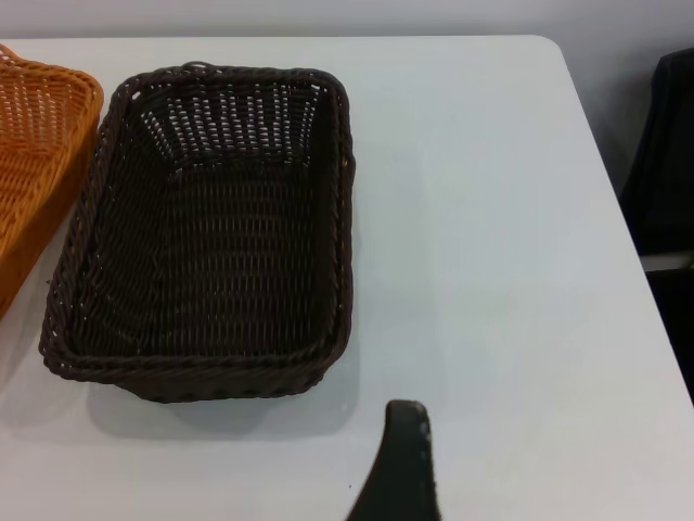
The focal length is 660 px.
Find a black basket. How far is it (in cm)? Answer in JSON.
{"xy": [195, 368], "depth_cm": 41.7}
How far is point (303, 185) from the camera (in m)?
0.61
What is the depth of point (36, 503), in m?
0.45
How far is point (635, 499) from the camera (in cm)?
46.5
